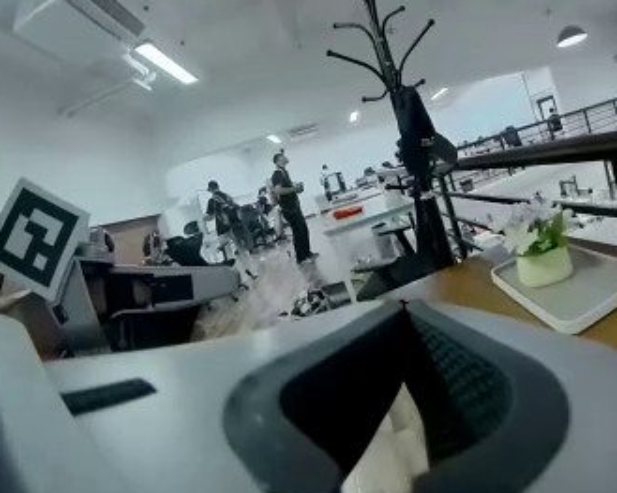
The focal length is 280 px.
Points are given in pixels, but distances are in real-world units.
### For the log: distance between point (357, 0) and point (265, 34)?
about 1.39 meters

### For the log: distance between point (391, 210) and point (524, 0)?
about 4.42 meters

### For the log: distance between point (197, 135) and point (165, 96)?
about 0.87 meters

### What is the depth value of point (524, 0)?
about 2.46 meters

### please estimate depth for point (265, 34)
about 3.36 meters

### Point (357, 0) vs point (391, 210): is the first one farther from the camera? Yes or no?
yes

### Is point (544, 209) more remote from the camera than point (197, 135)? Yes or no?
no

